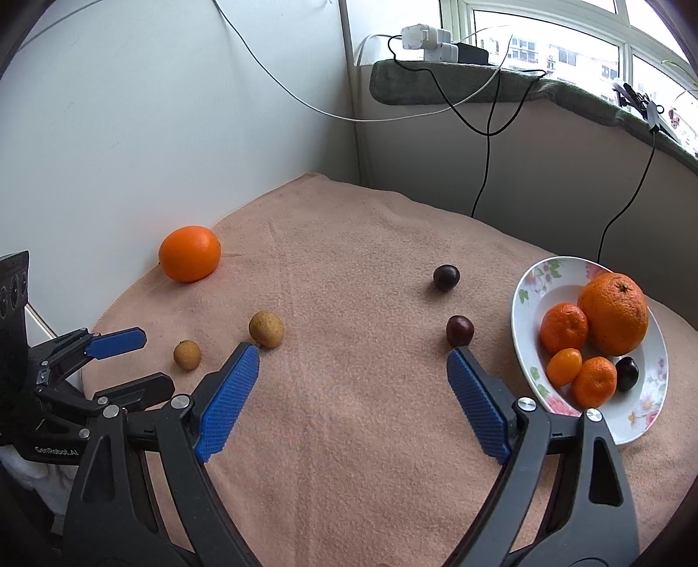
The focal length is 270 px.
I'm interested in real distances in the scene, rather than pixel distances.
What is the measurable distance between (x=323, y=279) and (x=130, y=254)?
25.0cm

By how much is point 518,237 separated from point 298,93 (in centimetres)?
43.4

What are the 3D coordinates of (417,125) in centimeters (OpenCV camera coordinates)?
(11.4, -25.8, 40.2)

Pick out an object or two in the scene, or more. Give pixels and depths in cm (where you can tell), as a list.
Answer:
- dark plum (627,373)
- flowered white plate (528,288): 18.1 cm
- window ledge (425,86)

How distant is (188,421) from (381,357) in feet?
0.481

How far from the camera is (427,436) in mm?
141

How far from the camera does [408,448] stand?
0.136 metres

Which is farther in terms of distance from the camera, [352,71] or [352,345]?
[352,71]

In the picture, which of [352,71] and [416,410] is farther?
[352,71]

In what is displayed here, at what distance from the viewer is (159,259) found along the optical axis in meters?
0.247

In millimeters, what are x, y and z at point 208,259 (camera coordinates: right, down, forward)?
(-156, -17, 266)

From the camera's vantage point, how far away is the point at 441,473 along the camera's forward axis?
120 millimetres

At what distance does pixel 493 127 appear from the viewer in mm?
317

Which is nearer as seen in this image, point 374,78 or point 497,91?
point 497,91

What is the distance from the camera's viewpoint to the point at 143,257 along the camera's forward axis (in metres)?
0.268

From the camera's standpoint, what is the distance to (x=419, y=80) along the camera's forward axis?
342mm

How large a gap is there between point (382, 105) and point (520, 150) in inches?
10.05

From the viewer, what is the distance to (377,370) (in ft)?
0.594
